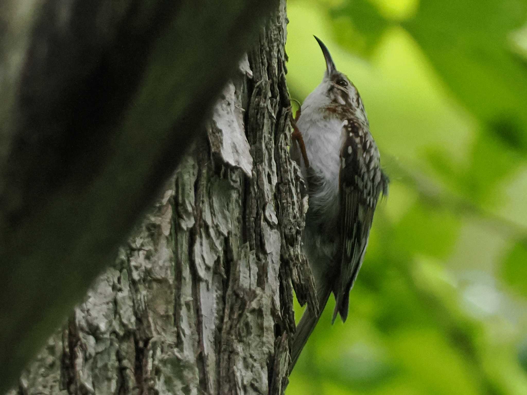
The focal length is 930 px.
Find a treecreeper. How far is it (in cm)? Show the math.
Location: (334, 189)
Opposite edges: (290, 368), (321, 41)
Span in pixels = sqrt((321 - 290)^2 + (368 - 41)^2) = 328 px
True span ≈ 12.3 cm
Depth = focal length * true span / span in pixels = 930 * 12.3 / 328 = 34.9 cm
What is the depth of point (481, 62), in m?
0.29
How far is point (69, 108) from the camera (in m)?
0.15
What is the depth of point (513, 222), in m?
0.34
